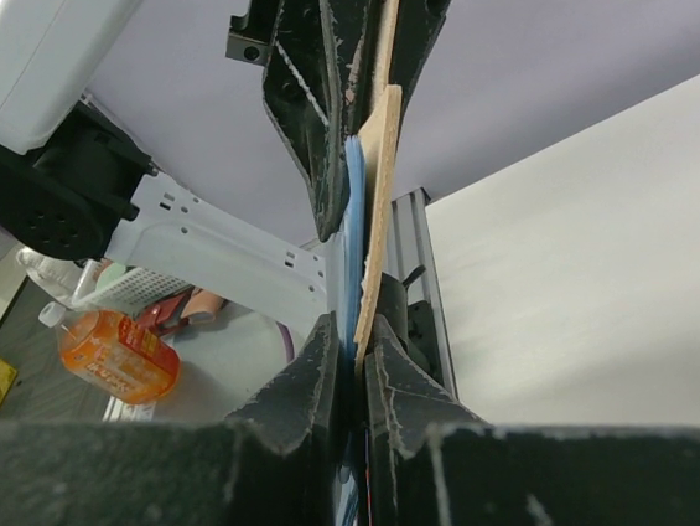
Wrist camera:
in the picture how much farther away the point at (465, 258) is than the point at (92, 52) about 338 mm
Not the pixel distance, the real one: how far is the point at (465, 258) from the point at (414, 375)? about 551 mm
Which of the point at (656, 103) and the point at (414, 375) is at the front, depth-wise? the point at (414, 375)
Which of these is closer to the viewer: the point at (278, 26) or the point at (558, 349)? the point at (278, 26)
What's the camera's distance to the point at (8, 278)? about 4162 mm
